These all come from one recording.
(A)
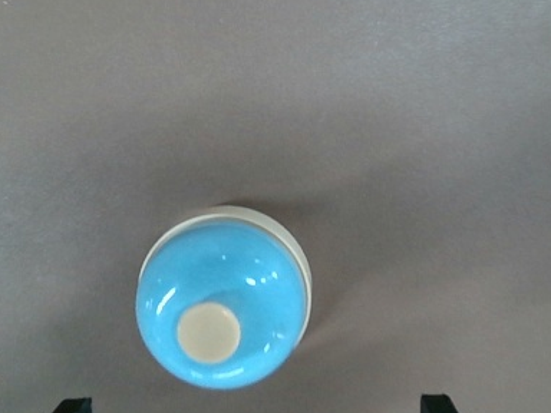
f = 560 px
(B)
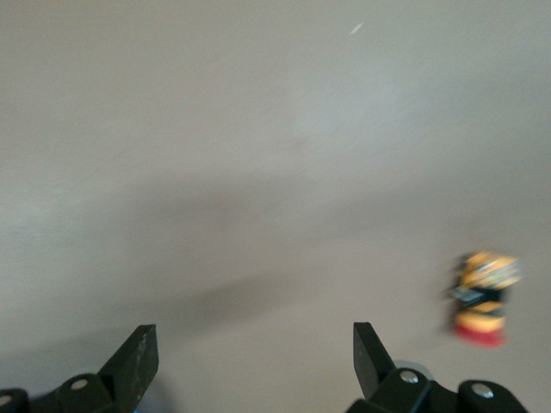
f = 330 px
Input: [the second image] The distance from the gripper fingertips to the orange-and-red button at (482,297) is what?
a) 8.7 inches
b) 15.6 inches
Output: a)
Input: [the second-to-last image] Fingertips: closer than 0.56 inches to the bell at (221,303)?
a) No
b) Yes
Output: a)
